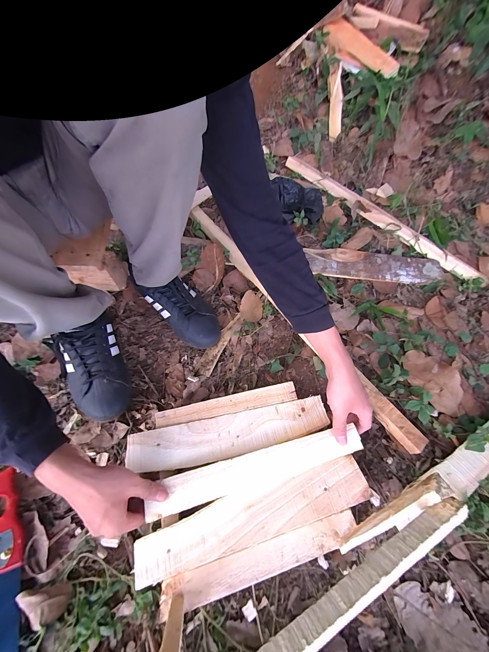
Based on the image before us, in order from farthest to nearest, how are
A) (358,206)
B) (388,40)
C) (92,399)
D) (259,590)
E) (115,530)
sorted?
(388,40) → (358,206) → (92,399) → (259,590) → (115,530)

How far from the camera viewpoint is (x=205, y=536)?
1.100 ft

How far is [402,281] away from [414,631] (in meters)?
0.652

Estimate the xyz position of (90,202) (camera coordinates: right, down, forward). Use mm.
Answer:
(-231, -185, 359)

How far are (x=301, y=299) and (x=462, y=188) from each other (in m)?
0.856

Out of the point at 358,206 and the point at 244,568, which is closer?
the point at 244,568

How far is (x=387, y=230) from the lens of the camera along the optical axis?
70.9cm

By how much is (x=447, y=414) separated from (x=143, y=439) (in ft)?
1.866

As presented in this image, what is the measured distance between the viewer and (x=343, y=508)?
1.182 feet

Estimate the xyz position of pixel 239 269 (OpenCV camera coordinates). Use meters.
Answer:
(-0.013, -0.146, 0.621)

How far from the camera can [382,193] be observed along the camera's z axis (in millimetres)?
760

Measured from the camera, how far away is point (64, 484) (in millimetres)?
277

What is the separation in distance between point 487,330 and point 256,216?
61.7 cm

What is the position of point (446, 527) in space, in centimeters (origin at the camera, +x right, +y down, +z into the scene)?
(15.5, 15.5, 18.4)

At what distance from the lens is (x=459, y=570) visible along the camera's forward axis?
356 millimetres

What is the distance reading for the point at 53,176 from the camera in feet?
1.101

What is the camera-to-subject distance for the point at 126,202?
0.888ft

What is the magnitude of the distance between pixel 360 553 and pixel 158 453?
34.1cm

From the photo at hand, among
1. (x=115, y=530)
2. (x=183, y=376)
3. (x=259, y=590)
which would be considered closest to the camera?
(x=115, y=530)

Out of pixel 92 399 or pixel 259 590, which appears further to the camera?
pixel 92 399

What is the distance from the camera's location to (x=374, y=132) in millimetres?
763

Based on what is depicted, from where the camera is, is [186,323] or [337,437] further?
[186,323]

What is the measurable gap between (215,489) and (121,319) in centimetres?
40.6
